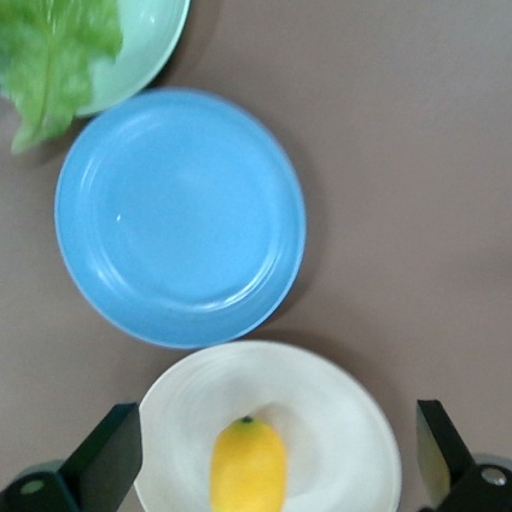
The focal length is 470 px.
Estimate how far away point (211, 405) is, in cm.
39.8
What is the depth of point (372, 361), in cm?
38.5
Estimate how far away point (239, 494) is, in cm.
34.3
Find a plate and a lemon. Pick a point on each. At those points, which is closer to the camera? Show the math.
Plate: pixel (337, 425), depth: about 38.5 cm
Lemon: pixel (248, 473), depth: about 34.6 cm
Depths: 34.6 < 38.5
Answer: lemon
